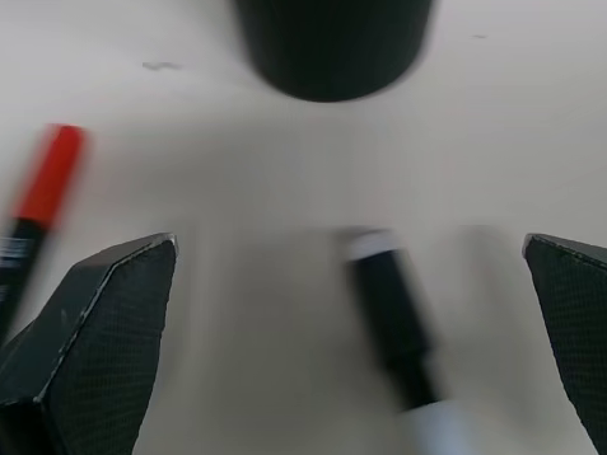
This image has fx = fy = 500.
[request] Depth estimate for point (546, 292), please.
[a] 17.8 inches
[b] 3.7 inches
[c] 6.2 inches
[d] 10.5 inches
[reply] b
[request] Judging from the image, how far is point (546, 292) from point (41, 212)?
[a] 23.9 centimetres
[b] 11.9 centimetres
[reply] b
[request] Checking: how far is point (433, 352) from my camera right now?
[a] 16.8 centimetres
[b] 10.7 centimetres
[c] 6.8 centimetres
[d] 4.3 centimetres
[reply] b
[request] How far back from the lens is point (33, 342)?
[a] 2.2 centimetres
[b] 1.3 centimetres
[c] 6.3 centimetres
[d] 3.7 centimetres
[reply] c
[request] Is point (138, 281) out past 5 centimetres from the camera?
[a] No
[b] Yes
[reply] b
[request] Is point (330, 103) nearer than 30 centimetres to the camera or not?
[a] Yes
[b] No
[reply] a
